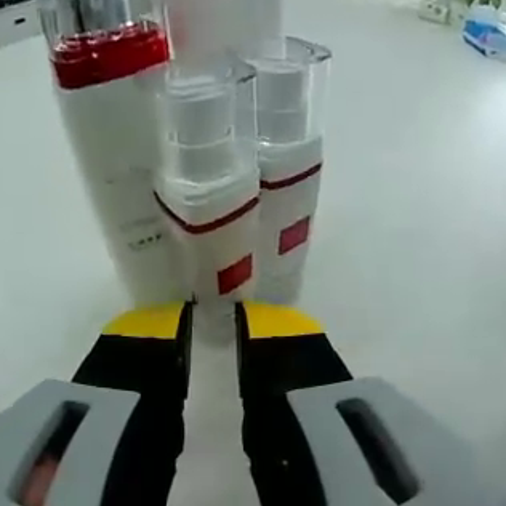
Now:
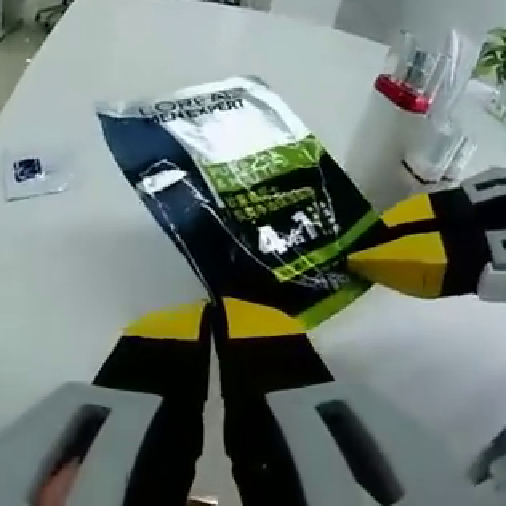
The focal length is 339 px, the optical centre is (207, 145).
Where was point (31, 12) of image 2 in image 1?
out of view
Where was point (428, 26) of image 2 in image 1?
out of view
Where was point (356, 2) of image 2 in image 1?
out of view
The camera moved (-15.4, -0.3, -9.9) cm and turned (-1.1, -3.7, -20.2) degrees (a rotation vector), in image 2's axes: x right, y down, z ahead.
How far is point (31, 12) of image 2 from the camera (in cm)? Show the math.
Same point in image 1: out of view, so can't triangulate
Depth by eye ≈ 294.7 cm
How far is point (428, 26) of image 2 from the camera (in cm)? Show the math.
Same point in image 1: out of view, so can't triangulate
Depth by eye ≈ 222.2 cm
